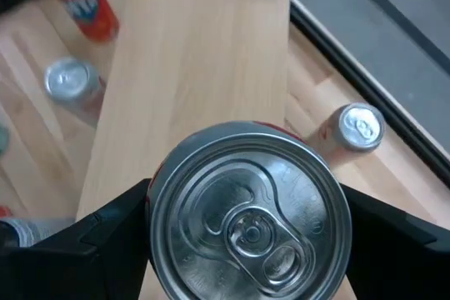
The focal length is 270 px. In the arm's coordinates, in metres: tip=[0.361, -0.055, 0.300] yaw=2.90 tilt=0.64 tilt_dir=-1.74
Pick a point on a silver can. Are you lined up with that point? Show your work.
Silver can: at (74, 83)
Spot straight below the gripper: (248, 193)
Offset right in the picture ≈ -0.197 m
Offset up in the picture ≈ 0.149 m
Picture right, in the arm's axes = (cos(yaw), sin(yaw)) = (cos(2.90), sin(2.90)) = (-0.971, 0.239)
Picture up, in the arm's axes = (-sin(yaw), cos(yaw)) = (-0.239, -0.971)
Move = offset right · picture right + offset up · picture up = -0.197 · (-0.971, 0.239) + 0.149 · (-0.239, -0.971) = (0.156, -0.192) m
Target = tip + move = (0.361, -0.055) + (0.156, -0.192) = (0.517, -0.247) m
Distance to move = √(0.156² + (-0.192)²) = 0.247 m
Lined up (within 0.02 m)? 0.247 ≥ 0.02, so no
